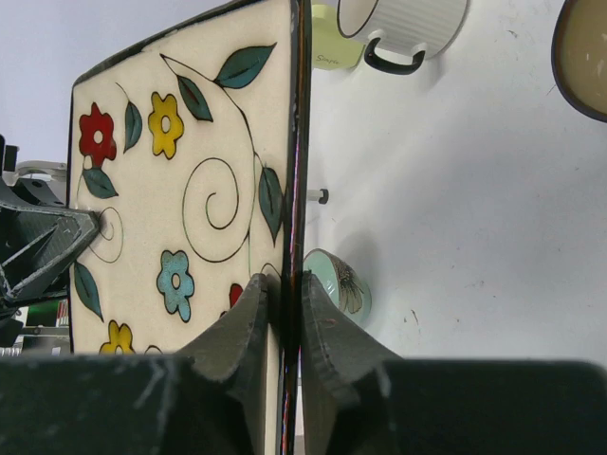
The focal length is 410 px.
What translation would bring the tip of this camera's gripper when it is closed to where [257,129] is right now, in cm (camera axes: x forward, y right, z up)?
(0.5, -1.1, 5.6)

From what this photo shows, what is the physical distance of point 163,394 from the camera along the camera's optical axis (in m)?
0.033

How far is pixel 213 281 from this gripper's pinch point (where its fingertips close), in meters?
0.045

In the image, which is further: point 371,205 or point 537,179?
point 371,205

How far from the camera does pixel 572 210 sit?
26.9 cm

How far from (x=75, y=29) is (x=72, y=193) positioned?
505 millimetres

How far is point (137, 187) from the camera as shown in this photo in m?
0.219

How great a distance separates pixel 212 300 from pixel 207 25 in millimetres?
118

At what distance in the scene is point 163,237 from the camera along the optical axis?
20.4cm

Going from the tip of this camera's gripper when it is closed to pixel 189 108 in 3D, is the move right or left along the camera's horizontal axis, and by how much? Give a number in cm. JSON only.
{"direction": "left", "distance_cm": 4.5}

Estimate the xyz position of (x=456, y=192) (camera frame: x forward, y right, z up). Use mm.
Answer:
(365, 135, 31)

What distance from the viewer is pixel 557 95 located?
0.959 ft

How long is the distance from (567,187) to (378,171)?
0.781 feet

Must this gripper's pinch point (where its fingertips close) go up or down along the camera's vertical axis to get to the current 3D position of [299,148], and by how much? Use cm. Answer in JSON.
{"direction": "up", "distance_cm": 4.6}

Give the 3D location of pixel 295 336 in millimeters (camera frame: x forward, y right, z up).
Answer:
(131, -3, -35)

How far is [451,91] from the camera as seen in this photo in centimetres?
39.0

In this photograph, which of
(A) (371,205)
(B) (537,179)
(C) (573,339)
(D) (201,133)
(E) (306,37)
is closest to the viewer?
(E) (306,37)

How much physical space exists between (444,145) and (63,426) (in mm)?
401

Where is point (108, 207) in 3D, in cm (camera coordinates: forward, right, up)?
(24.1, -11.7, 1.2)

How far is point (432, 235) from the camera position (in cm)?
39.1

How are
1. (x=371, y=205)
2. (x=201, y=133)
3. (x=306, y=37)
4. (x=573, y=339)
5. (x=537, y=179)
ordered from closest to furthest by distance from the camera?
(x=306, y=37) < (x=201, y=133) < (x=573, y=339) < (x=537, y=179) < (x=371, y=205)

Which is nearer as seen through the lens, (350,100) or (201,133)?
(201,133)

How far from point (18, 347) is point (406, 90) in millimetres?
502

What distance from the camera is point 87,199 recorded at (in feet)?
0.847

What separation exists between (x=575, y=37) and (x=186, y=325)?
0.855 ft

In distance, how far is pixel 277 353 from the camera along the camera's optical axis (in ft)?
0.437
